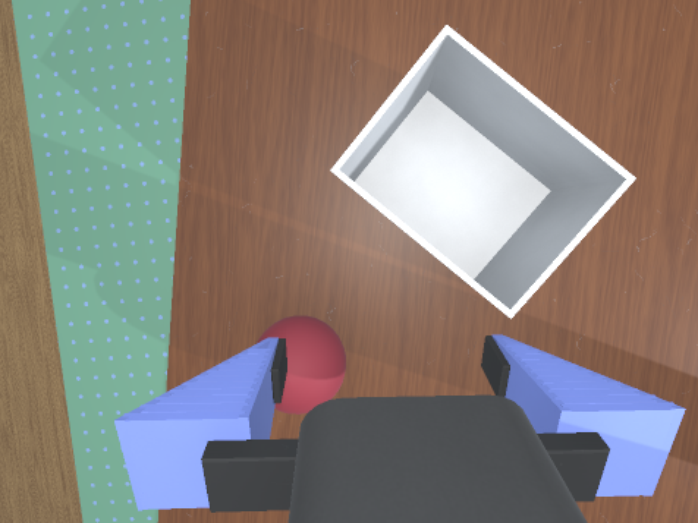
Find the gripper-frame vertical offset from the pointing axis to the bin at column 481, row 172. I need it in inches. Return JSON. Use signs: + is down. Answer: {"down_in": -1.6}
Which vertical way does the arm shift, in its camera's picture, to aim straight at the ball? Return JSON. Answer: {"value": "down"}
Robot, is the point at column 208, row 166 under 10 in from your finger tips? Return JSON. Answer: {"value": true}
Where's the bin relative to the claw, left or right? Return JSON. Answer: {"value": "right"}
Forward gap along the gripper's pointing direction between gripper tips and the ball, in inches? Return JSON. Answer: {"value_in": 2.3}
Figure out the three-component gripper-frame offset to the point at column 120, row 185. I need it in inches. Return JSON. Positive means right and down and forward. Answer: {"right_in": -6.5, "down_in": -1.1, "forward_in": 6.1}
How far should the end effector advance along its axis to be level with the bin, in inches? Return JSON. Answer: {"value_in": 5.0}
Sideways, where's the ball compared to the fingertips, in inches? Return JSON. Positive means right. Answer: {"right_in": -1.3}
